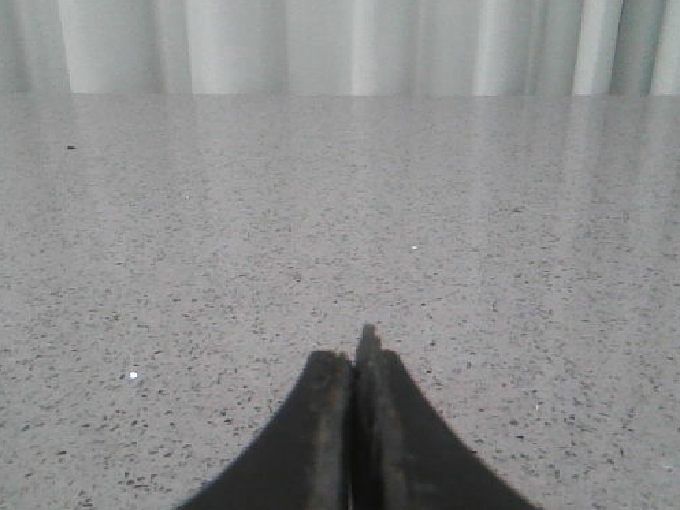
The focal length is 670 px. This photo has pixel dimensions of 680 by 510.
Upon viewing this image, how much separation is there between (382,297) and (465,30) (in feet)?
1.571

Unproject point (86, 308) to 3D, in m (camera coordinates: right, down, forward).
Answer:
(-0.115, 0.024, 0.310)

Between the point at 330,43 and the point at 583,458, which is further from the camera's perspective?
the point at 330,43

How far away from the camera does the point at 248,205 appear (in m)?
0.424

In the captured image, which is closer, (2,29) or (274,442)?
(274,442)

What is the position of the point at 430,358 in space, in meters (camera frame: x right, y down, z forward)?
(0.036, 0.042, 0.268)

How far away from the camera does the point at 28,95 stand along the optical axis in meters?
0.744

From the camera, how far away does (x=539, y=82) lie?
0.726 metres

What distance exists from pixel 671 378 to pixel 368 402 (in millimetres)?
193

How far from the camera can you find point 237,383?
0.840 feet

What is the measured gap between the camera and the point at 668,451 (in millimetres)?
218

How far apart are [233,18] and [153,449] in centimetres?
56.9

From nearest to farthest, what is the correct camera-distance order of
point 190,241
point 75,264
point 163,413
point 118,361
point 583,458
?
point 583,458
point 163,413
point 118,361
point 75,264
point 190,241

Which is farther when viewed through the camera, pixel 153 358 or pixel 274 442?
pixel 153 358

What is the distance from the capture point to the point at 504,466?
0.214 m

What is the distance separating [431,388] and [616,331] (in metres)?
0.092

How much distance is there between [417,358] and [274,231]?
5.83 inches

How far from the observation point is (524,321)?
0.291m

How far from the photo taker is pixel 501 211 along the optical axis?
0.410 meters

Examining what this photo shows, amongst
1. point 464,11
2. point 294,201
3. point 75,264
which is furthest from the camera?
point 464,11

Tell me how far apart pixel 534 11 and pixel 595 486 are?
0.599 m

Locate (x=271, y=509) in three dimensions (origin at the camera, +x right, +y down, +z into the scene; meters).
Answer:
(-0.007, 0.026, 0.070)

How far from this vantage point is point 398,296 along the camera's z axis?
1.032 ft
